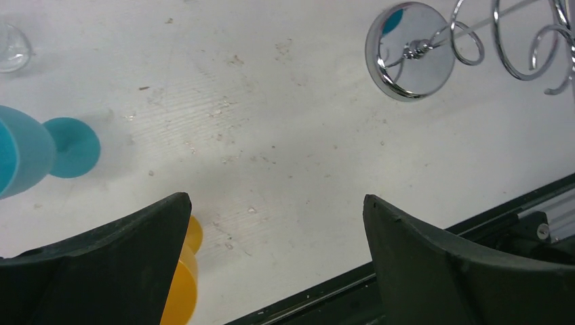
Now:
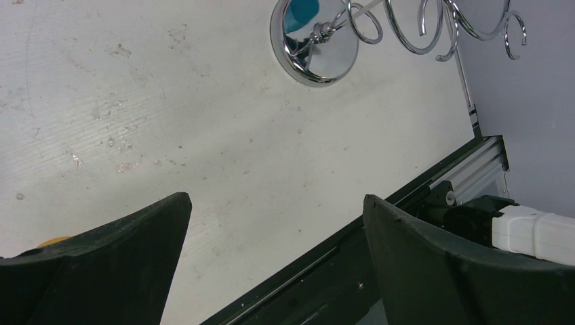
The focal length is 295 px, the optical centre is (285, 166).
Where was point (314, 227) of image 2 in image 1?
hidden
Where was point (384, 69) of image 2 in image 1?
[479, 87]
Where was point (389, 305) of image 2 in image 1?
on the gripper
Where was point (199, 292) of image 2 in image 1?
[273, 276]
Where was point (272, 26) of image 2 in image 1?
[368, 41]
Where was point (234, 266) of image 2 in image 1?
[306, 260]
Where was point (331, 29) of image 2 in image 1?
[428, 46]
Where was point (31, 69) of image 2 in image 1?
[170, 74]
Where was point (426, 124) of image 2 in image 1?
[522, 148]
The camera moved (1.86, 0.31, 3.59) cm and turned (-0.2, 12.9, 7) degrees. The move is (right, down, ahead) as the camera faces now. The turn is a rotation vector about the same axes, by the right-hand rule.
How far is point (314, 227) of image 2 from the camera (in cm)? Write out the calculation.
Match in image 1: hidden, so can't triangulate
Depth by eye ≈ 46.1 cm
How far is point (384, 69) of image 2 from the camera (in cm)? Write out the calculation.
Match in image 1: (479, 87)
Lens distortion: small
Corrected for the turn = (479, 87) rotated by (0.2, -12.9, -7) degrees = (386, 77)
Disparity in y = 77 − 69 = 8 px, too small to triangulate
Depth by eye ≈ 51.5 cm
